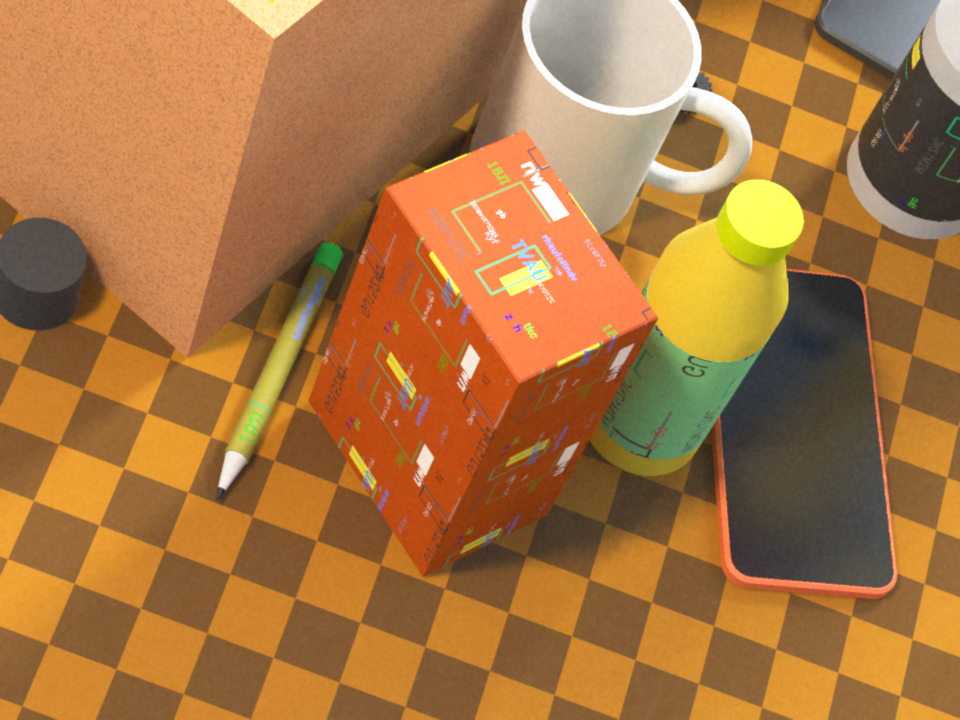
If you stretched a string from the mug at <611, 73> straight to the bottle at <702, 329>, how long would it be?
They're about 19.5 cm apart.
Range to the bottle at <702, 329>?
99.5 cm, roughly.
How far away from the viewer does pixel <635, 689> sit?
Pixel <635, 689> sits about 104.1 cm away.
Can you tell how far the phone at <807, 454> is from the camera?
Looks like 110.7 cm.
Range to the mug at <611, 73>?
115.1 cm or so.
